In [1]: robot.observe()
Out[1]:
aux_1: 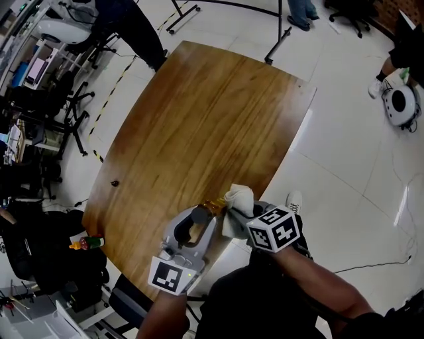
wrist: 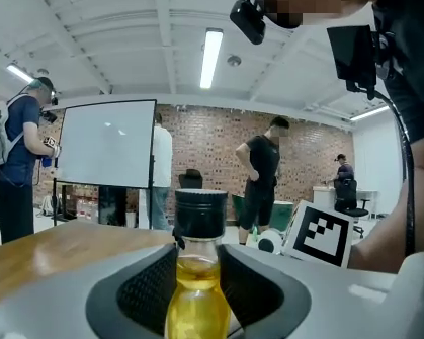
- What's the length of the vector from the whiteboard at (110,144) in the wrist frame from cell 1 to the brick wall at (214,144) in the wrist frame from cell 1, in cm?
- Roughly 214 cm.
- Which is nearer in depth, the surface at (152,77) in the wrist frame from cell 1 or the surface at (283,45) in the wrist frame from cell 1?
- The surface at (283,45) in the wrist frame from cell 1.
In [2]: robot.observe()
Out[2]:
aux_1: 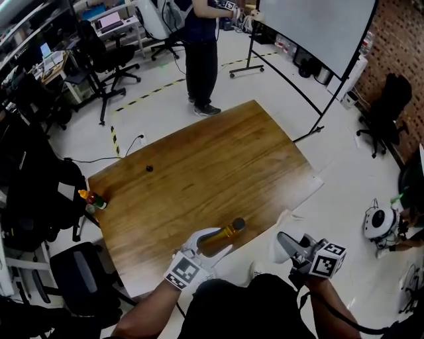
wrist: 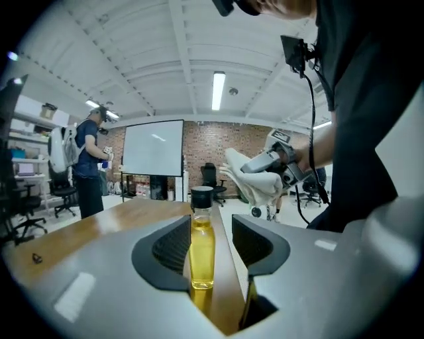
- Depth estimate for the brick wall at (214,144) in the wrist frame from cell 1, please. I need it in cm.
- Roughly 317 cm.
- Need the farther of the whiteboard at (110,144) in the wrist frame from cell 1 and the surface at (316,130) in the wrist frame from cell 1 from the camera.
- The surface at (316,130) in the wrist frame from cell 1.
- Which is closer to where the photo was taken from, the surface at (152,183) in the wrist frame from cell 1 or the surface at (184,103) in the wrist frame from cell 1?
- The surface at (152,183) in the wrist frame from cell 1.
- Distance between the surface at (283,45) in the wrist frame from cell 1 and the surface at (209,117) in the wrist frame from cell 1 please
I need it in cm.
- Roughly 193 cm.
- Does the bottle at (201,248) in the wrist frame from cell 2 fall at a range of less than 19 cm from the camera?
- Yes.
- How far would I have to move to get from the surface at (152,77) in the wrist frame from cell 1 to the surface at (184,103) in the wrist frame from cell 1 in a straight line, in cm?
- Roughly 87 cm.
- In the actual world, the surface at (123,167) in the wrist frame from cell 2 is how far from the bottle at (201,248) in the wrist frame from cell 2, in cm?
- Roughly 200 cm.
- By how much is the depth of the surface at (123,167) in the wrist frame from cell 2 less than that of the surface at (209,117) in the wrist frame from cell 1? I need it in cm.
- 179 cm.
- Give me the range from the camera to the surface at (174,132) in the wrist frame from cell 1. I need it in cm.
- Roughly 305 cm.
